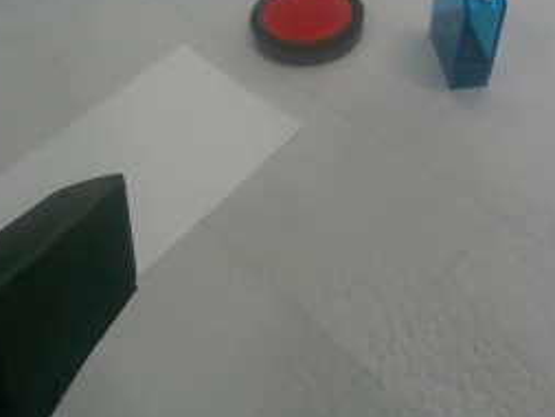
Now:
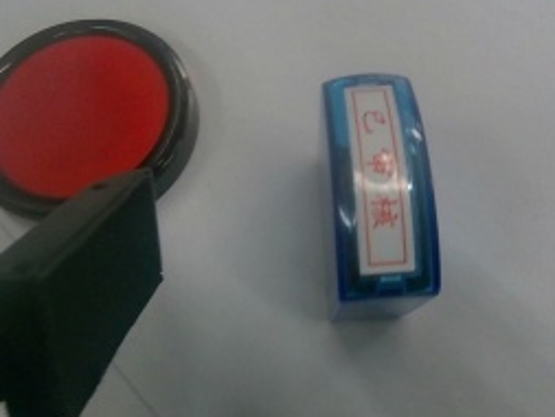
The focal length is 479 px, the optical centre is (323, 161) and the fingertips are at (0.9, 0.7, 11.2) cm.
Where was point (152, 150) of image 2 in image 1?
[343, 29]
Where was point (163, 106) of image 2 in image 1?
[349, 13]
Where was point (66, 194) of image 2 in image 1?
[300, 41]
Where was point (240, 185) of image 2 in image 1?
[390, 44]
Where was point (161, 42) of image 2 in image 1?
out of view
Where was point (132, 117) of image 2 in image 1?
[332, 16]
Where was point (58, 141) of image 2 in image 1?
[298, 23]
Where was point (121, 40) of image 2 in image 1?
out of view
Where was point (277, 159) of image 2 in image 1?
[408, 34]
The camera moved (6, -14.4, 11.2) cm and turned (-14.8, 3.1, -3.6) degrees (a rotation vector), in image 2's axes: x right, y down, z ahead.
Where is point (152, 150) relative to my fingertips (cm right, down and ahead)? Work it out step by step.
Match in image 1: (343, 29)
Lens distortion: small
With the camera's turn undone = (343, 29) rotated by (14.8, -3.1, 3.6) degrees = (331, -117)
Shift in y = -117 - 150 = -267 px
Pixels from centre = -117 - 161 = -278 px
Depth = (focal length * move down - pixels from centre * move ahead) / shift = (479 * (-14.4) - (-278) * 11.2) / (-267) = (-6897.6 - (-3113.6)) / (-267) = -3784 / (-267) = 14.2 cm
Right of the camera = (x - centre x) * depth / focal length = (152 - 323) * 14.2 / 479 = -5.1 cm
Down from the camera = (y - centre y) * depth / focal length = (150 - 161) * 14.2 / 479 = -0.3 cm
Offset = (right, down, depth) - fingertips = (-5.1, -0.3, 14.2) - (0.9, 0.7, 11.2) = (-6.0, -1.0, 3.0) cm
Between the fingers? no
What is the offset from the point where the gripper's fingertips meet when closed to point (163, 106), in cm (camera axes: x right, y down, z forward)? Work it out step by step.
Match in image 1: (349, 13)
Lens distortion: small
With the camera's turn undone = (349, 13) rotated by (14.8, -3.1, 3.6) degrees = (339, -136)
Shift in y = -136 - 106 = -242 px
Pixels from centre = -136 - 161 = -297 px
Depth = (focal length * move down - pixels from centre * move ahead) / shift = (479 * (-14.4) - (-297) * 11.2) / (-242) = (-6897.6 - (-3326.4)) / (-242) = -3571.2 / (-242) = 14.8 cm
Right of the camera = (x - centre x) * depth / focal length = (163 - 323) * 14.8 / 479 = -4.9 cm
Down from the camera = (y - centre y) * depth / focal length = (106 - 161) * 14.8 / 479 = -1.7 cm
Offset = (right, down, depth) - fingertips = (-4.9, -1.7, 14.8) - (0.9, 0.7, 11.2) = (-5.8, -2.4, 3.6) cm
Between the fingers? no
